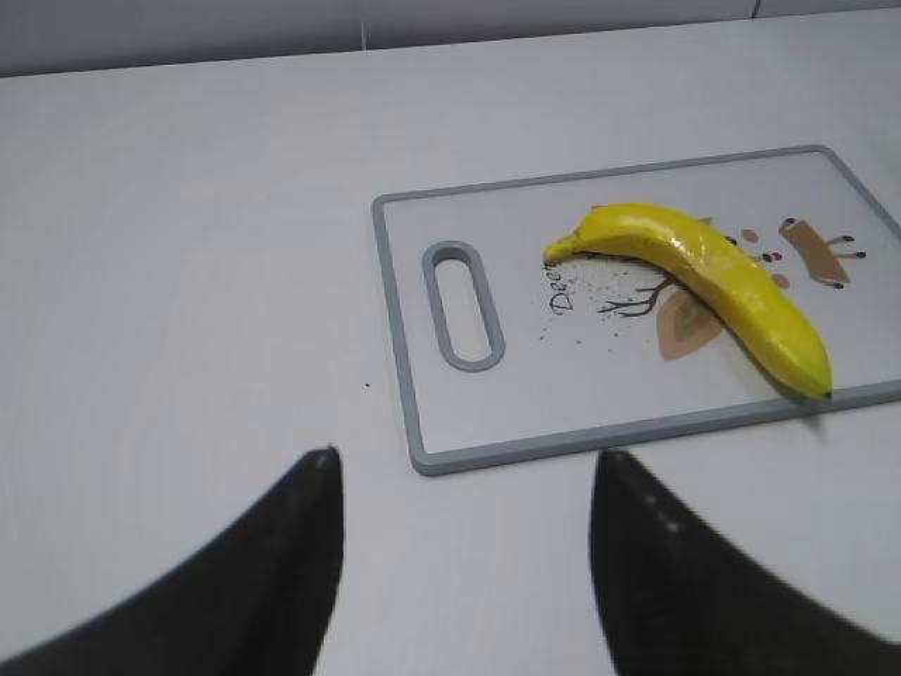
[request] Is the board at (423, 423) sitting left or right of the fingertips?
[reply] Left
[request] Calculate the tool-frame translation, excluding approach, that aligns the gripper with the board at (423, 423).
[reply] Left: 2.1 cm and down: 11.7 cm
